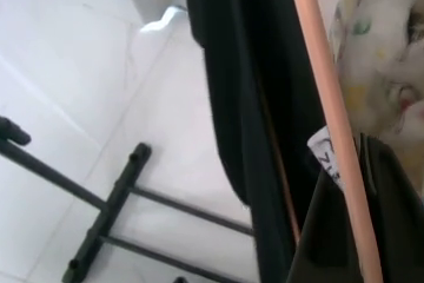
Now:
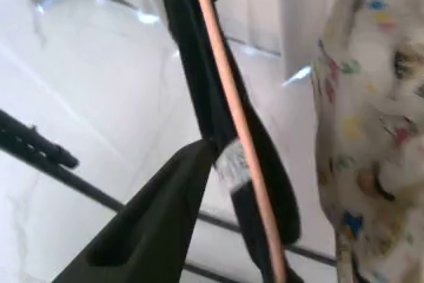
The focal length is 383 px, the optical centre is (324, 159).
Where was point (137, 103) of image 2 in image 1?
[100, 80]
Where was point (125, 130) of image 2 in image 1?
[86, 108]
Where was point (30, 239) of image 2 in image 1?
out of view
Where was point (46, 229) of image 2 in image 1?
out of view
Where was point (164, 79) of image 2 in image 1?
[130, 55]
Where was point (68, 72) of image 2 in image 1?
[23, 43]
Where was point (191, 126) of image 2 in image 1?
[158, 107]
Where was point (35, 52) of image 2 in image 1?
out of view
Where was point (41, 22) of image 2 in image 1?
out of view
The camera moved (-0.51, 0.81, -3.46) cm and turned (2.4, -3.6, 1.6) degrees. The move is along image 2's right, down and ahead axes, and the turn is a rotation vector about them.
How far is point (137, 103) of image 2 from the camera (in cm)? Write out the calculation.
In image 1: (100, 80)
Lens distortion: small
Without the rotation = (100, 80) rotated by (-2.4, 3.6, -1.6) degrees = (131, 105)
Shift in x = 131 − 137 = -6 px, too small to triangulate
Depth by eye ≈ 125.5 cm
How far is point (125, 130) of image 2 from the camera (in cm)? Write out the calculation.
In image 1: (86, 108)
Lens distortion: small
Without the rotation = (86, 108) rotated by (-2.4, 3.6, -1.6) degrees = (118, 132)
Shift in x = 118 − 125 = -7 px, too small to triangulate
Depth by eye ≈ 121.9 cm
